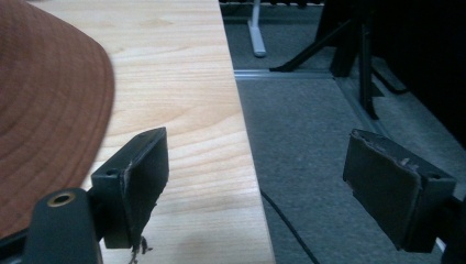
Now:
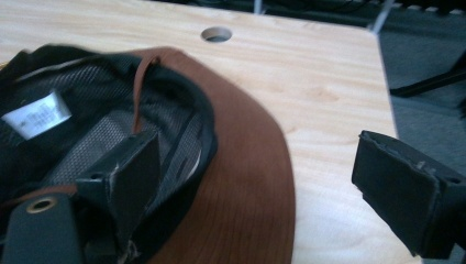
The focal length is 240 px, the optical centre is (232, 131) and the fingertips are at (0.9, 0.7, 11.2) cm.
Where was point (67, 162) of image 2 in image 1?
out of view
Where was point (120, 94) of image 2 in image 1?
out of view
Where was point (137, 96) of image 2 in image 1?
out of view
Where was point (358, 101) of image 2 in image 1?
[192, 22]
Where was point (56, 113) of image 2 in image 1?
out of view
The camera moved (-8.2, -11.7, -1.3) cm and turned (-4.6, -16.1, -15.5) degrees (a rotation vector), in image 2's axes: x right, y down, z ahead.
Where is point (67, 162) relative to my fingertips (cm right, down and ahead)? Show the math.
Same point in image 1: out of view, so can't triangulate
Depth by eye ≈ 22.1 cm
Right of the camera ≈ -15.4 cm
Down from the camera ≈ 2.8 cm
Offset = (right, down, depth) - fingertips = (-15.4, 2.8, 22.1) - (0.9, 0.7, 11.2) = (-16.3, 2.1, 10.9) cm
Is that point where the fingertips would close? no
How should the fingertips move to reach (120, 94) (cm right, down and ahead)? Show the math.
Same point in image 1: out of view, so can't triangulate
Depth by eye ≈ 25.0 cm
Right of the camera ≈ -11.8 cm
Down from the camera ≈ -4.0 cm
Offset = (right, down, depth) - fingertips = (-11.8, -4.0, 25.0) - (0.9, 0.7, 11.2) = (-12.7, -4.7, 13.8) cm
Is that point where the fingertips would close? no
